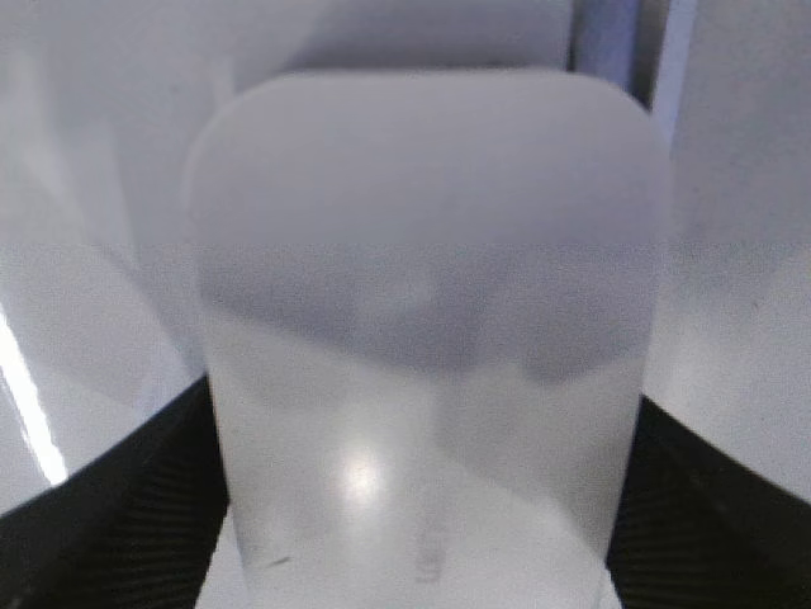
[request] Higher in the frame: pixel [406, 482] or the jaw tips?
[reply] the jaw tips
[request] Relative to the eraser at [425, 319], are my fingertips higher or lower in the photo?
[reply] lower
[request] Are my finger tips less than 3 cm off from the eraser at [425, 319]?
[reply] no
